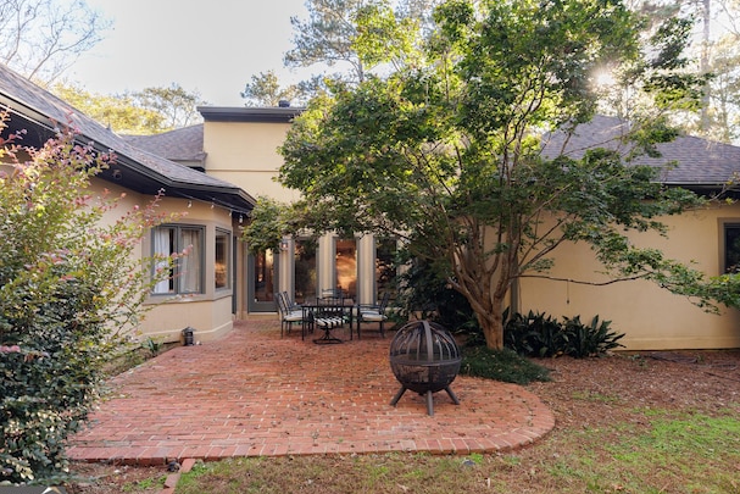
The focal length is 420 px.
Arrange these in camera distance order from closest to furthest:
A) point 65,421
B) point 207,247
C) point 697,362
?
point 65,421
point 697,362
point 207,247

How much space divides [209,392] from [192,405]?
540mm

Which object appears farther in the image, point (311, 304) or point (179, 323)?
point (311, 304)

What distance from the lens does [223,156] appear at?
13.4m

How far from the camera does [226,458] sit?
3.45m

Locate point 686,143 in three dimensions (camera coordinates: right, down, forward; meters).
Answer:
(7.65, -2.50, 10.03)

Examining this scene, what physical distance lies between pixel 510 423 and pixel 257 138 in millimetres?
11780

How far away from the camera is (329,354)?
768 centimetres

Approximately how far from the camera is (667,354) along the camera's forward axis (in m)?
7.79

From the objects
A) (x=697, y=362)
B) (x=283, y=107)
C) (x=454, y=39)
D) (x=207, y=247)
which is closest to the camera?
(x=454, y=39)

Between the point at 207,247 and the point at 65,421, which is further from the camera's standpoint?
the point at 207,247

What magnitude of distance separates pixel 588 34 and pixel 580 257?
4353 mm

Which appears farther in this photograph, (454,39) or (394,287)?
(394,287)

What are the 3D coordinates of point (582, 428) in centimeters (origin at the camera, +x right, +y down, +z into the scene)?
(216, 185, 421)

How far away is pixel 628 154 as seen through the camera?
6384mm

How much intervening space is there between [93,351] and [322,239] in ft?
34.3

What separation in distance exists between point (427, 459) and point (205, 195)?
7.06 m

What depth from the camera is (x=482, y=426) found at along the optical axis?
13.5 feet

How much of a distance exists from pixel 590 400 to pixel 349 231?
170 inches

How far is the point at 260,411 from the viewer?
4.58m

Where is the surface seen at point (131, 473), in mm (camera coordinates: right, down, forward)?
(-1838, 1745, 3252)

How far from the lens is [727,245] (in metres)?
8.26

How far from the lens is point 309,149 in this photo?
6.22 metres
